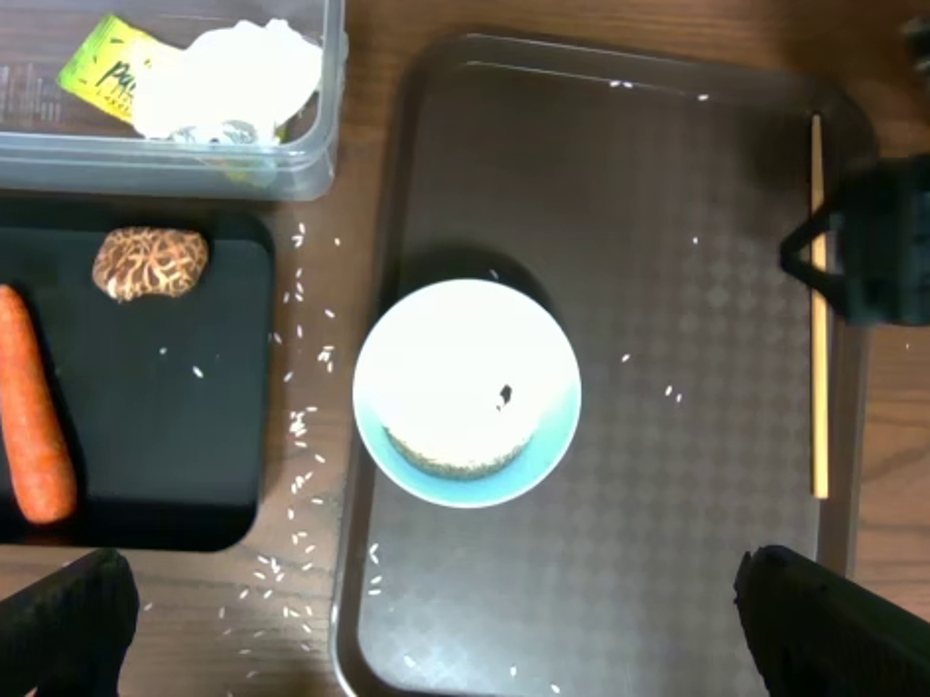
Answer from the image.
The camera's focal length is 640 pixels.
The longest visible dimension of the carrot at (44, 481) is 13.6 cm.
